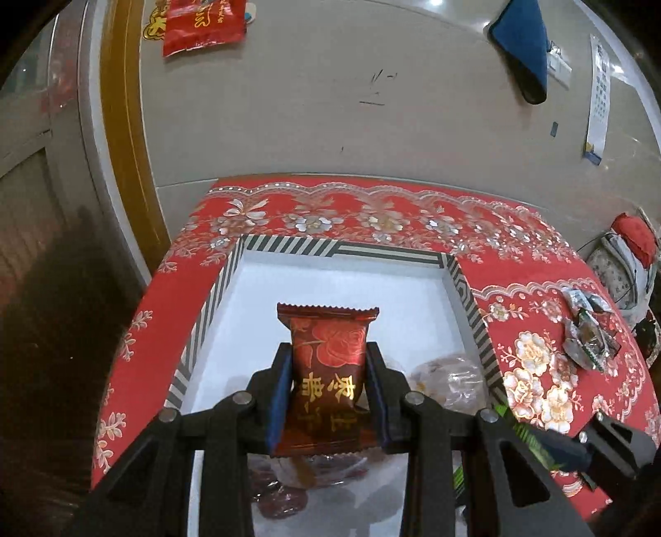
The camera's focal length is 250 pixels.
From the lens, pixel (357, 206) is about 15.0 in away.
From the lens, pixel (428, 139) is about 17.5 in away.
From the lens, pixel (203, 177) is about 17.8 in away.
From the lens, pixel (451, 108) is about 15.4 in away.
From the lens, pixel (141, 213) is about 16.2 in away.
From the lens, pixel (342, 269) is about 10.2 in away.
